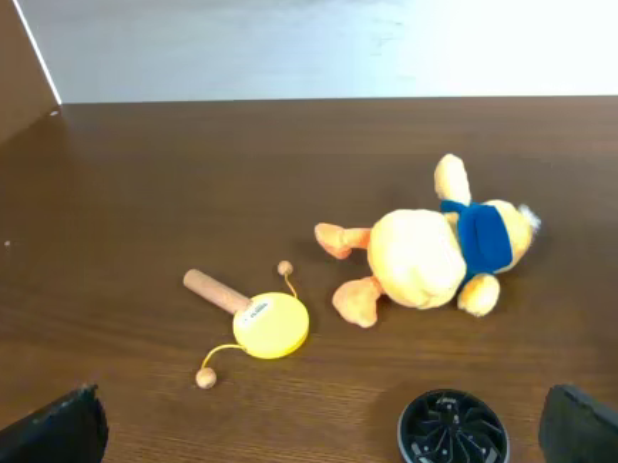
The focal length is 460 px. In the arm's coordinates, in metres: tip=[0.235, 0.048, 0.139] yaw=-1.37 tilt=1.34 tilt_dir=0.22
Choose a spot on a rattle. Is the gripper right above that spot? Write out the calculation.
Rattle: pixel (272, 314)
Where the gripper would land: below the image
Offset right in the image ≈ -0.046 m
Offset up in the image ≈ 0.158 m
Image right, in the arm's axes = (cos(yaw), sin(yaw)) = (cos(-1.37), sin(-1.37)) = (0.199, -0.980)
Image up, in the arm's axes = (-sin(yaw), cos(yaw)) = (0.980, 0.199)
Move = offset right × image right + offset up × image up = -0.046 × (0.199, -0.980) + 0.158 × (0.980, 0.199) = (0.146, 0.077) m
Target = tip + move = (0.235, 0.048) + (0.146, 0.077) = (0.381, 0.125) m
Distance to move = √(0.146² + 0.077²) = 0.165 m
Lined up (within 0.02 m)? 0.165 ≥ 0.02, so no
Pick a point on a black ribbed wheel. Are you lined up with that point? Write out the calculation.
Black ribbed wheel: pixel (453, 438)
Where the gripper would land: below the image
Offset right in the image ≈ 0.051 m
Offset up in the image ≈ 0.059 m
Image right, in the arm's axes = (cos(yaw), sin(yaw)) = (cos(-1.37), sin(-1.37)) = (0.199, -0.980)
Image up, in the arm's axes = (-sin(yaw), cos(yaw)) = (0.980, 0.199)
Move = offset right × image right + offset up × image up = 0.051 × (0.199, -0.980) + 0.059 × (0.980, 0.199) = (0.068, -0.038) m
Target = tip + move = (0.235, 0.048) + (0.068, -0.038) = (0.303, 0.010) m
Distance to move = √(0.068² + (-0.038)²) = 0.078 m
Lined up (within 0.02 m)? 0.078 ≥ 0.02, so no
